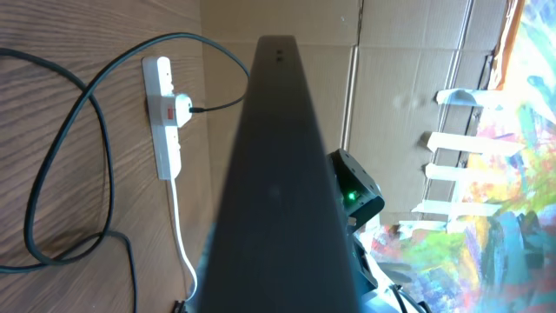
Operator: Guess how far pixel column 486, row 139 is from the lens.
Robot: Roughly 36.9 in from the viewpoint.
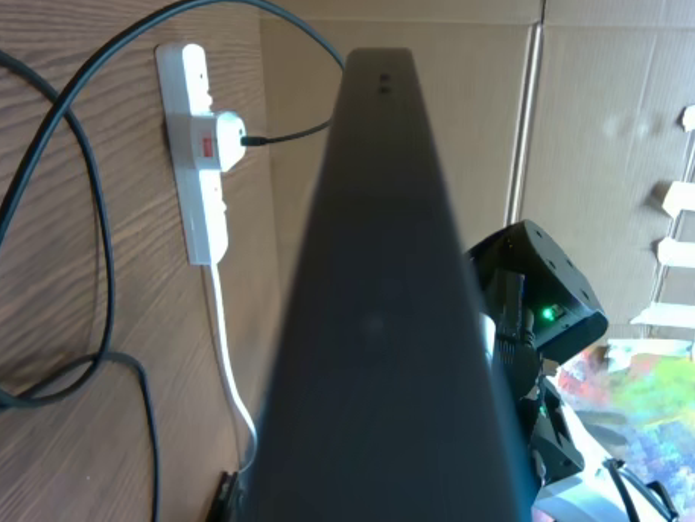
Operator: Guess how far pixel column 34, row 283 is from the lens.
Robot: Roughly 11.2 in from the viewpoint.
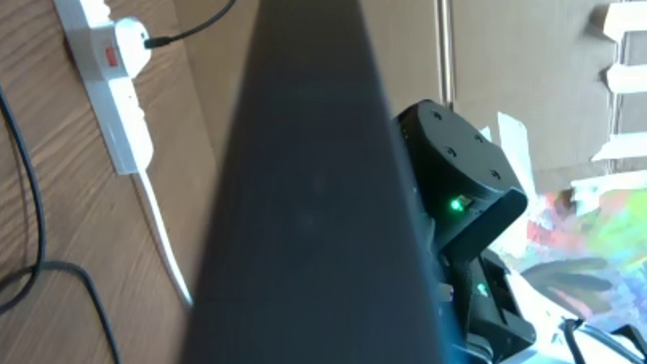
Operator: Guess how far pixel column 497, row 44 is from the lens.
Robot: Roughly 35.6 in from the viewpoint.
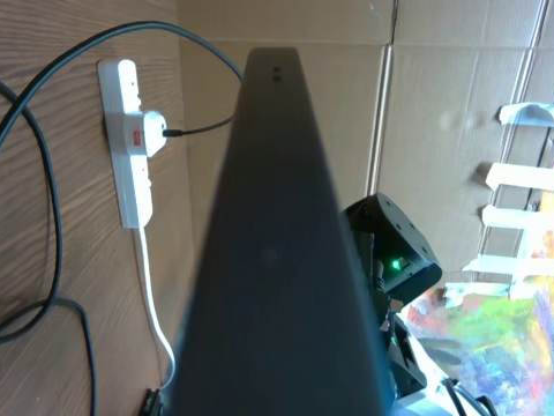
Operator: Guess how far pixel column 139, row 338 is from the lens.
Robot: Roughly 21.6 in from the viewpoint.
